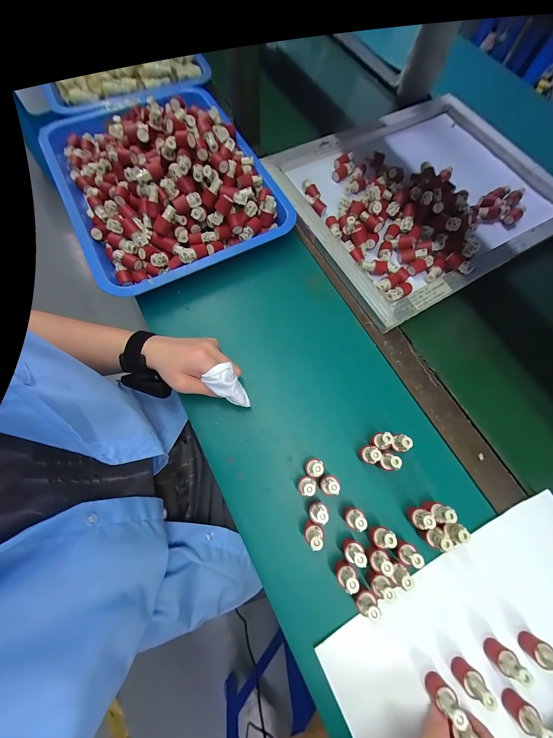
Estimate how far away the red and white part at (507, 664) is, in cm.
27.0
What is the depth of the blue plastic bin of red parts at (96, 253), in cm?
44.1
